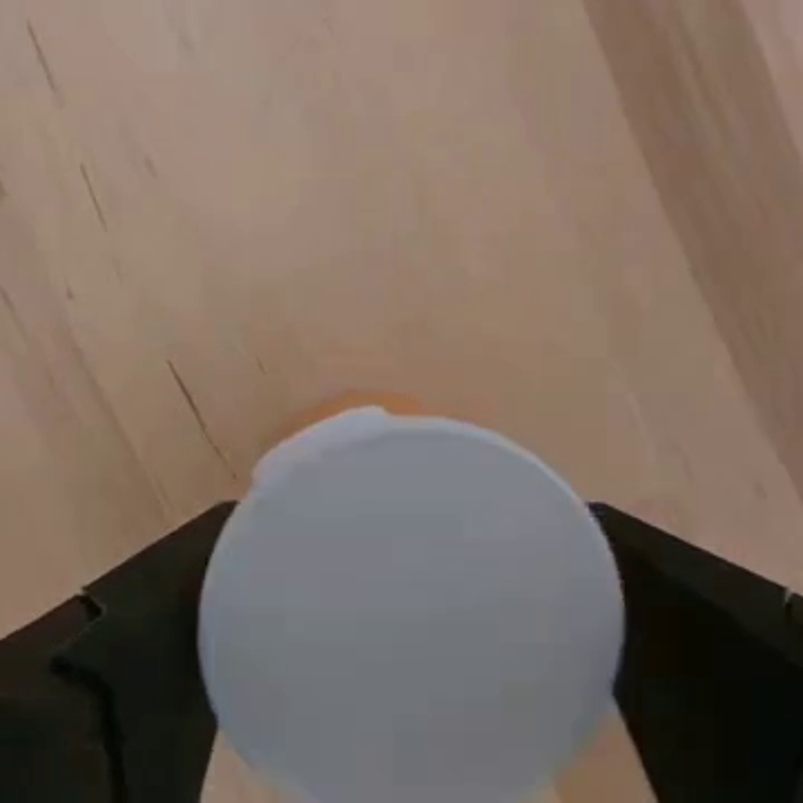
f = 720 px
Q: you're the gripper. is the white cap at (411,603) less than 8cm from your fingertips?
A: yes
